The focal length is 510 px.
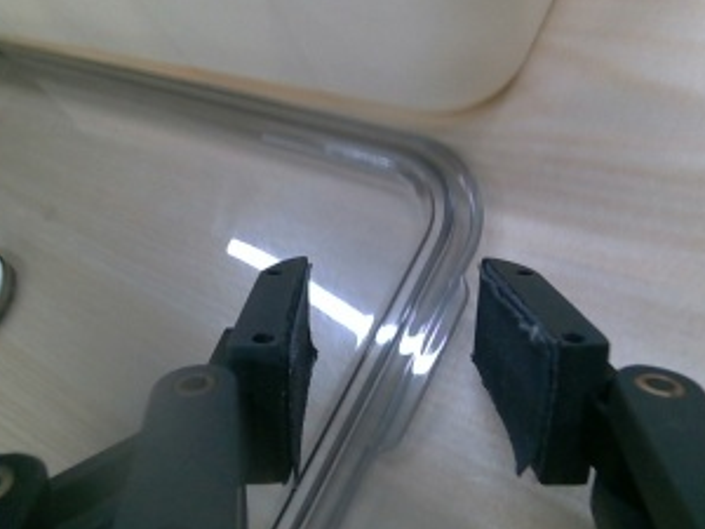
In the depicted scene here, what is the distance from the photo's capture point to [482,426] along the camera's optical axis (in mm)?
112

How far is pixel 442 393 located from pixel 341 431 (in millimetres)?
25

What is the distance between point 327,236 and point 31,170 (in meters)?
0.133

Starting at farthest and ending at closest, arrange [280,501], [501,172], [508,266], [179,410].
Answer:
[501,172] > [280,501] > [508,266] > [179,410]

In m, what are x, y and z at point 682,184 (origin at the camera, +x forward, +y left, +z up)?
(0.125, -0.081, 0.020)

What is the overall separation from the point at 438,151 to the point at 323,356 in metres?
0.067

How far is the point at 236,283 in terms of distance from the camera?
147mm

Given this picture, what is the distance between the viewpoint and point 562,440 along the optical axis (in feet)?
0.244

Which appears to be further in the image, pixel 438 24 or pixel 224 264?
pixel 224 264

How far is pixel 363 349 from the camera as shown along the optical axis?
0.128m

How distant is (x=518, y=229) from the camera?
0.131 metres

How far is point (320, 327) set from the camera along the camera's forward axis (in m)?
0.133

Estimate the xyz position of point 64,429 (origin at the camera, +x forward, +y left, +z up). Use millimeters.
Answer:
(141, 80, -46)

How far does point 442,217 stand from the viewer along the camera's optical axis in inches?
5.43

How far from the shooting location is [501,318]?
0.086m

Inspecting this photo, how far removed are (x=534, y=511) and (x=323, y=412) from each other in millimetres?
50

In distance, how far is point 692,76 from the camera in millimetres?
137

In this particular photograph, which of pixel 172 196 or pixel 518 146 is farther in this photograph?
pixel 172 196

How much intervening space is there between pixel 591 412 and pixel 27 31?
267 mm

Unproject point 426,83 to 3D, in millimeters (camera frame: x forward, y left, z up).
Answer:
(141, -20, 50)

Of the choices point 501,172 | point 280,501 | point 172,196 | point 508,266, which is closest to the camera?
point 508,266

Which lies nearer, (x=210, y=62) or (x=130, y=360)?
(x=130, y=360)

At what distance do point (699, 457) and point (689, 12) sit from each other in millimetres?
143
